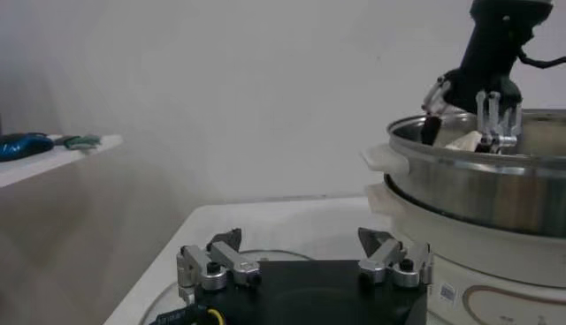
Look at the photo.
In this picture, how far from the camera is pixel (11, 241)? 842 mm.
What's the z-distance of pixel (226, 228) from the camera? 640 mm.
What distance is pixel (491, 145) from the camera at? 316 mm.
